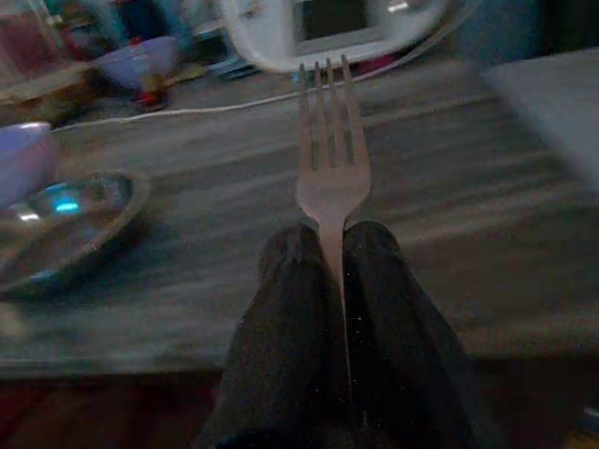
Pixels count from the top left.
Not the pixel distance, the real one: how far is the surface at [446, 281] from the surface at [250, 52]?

~40 cm

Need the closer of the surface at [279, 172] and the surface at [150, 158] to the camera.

the surface at [279, 172]

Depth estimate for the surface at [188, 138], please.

~44 cm

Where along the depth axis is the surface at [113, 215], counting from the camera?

~29 cm

